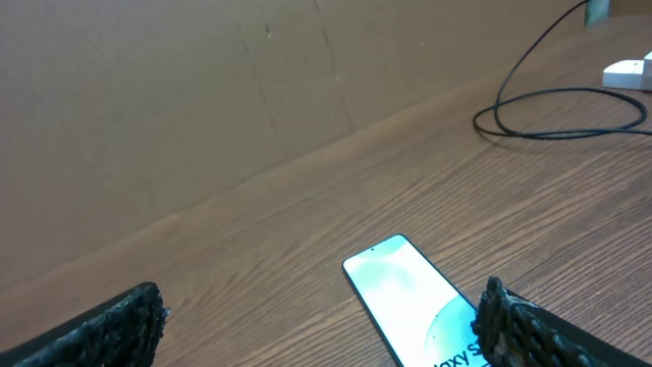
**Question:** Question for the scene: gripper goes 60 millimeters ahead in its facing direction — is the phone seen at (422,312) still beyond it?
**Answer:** yes

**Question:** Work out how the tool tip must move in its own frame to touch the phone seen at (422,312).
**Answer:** right: 0.079 meters, then down: 0.143 meters, then forward: 0.128 meters

